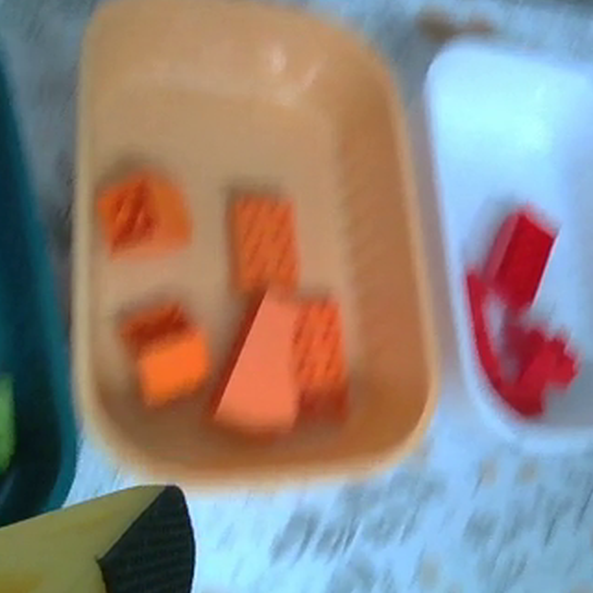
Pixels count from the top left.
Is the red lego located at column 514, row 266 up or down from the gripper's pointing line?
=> down
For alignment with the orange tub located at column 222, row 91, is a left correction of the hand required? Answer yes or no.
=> yes
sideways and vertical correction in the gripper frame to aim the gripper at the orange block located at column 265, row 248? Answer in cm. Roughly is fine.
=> 7cm left; 9cm down
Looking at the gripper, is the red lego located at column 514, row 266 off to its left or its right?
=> right
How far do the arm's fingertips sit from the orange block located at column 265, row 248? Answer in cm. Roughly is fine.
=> 29cm
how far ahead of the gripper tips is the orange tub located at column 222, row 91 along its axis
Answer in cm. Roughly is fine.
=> 34cm
